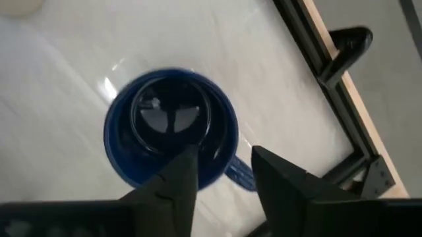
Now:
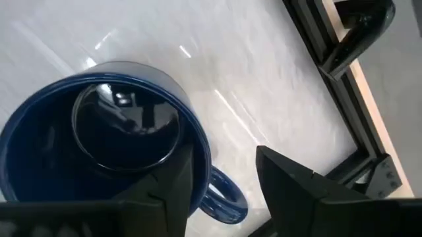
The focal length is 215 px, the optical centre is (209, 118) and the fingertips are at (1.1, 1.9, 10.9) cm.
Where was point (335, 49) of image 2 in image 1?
[329, 65]
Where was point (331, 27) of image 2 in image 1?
[326, 48]
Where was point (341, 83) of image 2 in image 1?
[335, 92]
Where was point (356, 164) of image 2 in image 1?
[351, 164]
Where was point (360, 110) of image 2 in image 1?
[354, 116]
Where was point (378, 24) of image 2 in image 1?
[360, 47]
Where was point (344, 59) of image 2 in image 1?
[336, 72]
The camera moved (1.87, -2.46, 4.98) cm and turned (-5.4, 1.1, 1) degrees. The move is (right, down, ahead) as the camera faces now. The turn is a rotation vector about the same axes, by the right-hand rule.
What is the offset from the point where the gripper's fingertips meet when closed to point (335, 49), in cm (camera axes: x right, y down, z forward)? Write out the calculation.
Same point in image 1: (329, 65)
Lens distortion: small
With the camera's turn undone = (329, 65) rotated by (5.4, -1.1, -1) degrees = (326, 42)
Disparity in x = 326 - 335 = -9 px, too small to triangulate
Depth by eye ≈ 19.5 cm
Right of the camera ≈ 11.5 cm
Down from the camera ≈ -6.4 cm
From the fingertips = (right, down, depth) - fingertips = (11.5, -6.4, 19.5) - (1.1, 1.9, 10.9) = (10.4, -8.3, 8.6) cm
Is that point where the fingertips would close? no
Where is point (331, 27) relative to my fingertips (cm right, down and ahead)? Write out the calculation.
Same point in image 1: (326, 48)
Lens distortion: small
With the camera's turn undone = (326, 48) rotated by (5.4, -1.1, -1) degrees = (323, 24)
Disparity in x = 323 - 331 = -8 px, too small to triangulate
Depth by eye ≈ 19.8 cm
Right of the camera ≈ 11.4 cm
Down from the camera ≈ -8.6 cm
From the fingertips = (right, down, depth) - fingertips = (11.4, -8.6, 19.8) - (1.1, 1.9, 10.9) = (10.3, -10.5, 8.9) cm
Is that point where the fingertips would close? no
